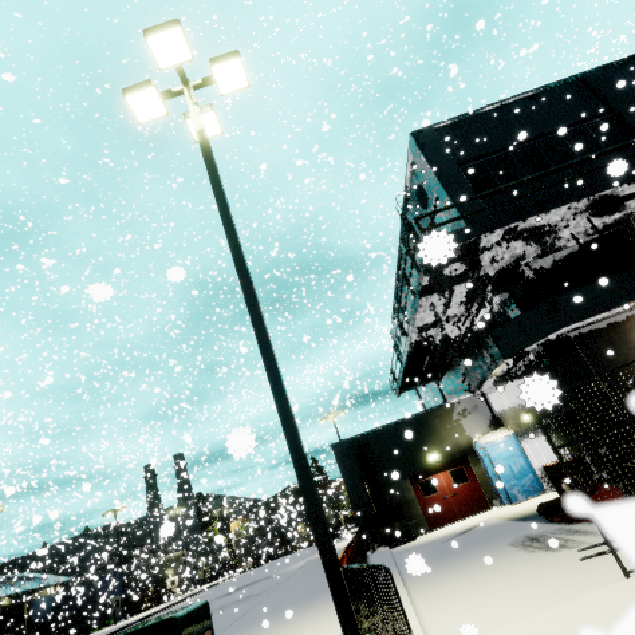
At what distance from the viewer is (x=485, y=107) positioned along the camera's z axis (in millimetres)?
18780

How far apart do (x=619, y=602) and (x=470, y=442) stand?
17738mm

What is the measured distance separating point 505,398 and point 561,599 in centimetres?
1519

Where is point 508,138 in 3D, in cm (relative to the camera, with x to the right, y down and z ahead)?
(810, -763, 1820)

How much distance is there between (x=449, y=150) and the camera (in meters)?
17.1

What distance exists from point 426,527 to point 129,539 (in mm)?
52211

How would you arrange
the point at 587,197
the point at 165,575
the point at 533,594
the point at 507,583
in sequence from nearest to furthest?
1. the point at 533,594
2. the point at 507,583
3. the point at 587,197
4. the point at 165,575

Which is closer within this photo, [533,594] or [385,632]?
[385,632]

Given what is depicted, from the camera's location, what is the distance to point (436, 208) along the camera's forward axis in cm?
1976

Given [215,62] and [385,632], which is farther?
[215,62]

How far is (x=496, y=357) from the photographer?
15275 mm

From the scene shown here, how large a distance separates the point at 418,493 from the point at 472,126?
55.5ft

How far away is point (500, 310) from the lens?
16878 millimetres

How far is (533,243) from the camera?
15.4 metres

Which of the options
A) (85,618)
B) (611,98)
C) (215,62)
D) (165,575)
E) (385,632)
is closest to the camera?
(385,632)

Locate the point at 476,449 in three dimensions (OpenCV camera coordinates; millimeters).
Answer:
(7374, 6122, 20215)

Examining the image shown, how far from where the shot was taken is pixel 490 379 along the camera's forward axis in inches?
685

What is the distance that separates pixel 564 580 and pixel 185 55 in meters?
10.5

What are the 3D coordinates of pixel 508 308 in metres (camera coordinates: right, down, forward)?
(6.95, -0.34, 15.73)

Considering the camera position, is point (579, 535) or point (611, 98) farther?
point (611, 98)

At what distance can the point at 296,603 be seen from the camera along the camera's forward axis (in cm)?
1189

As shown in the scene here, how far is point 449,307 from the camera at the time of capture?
17.8m

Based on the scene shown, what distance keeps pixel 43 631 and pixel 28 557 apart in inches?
319
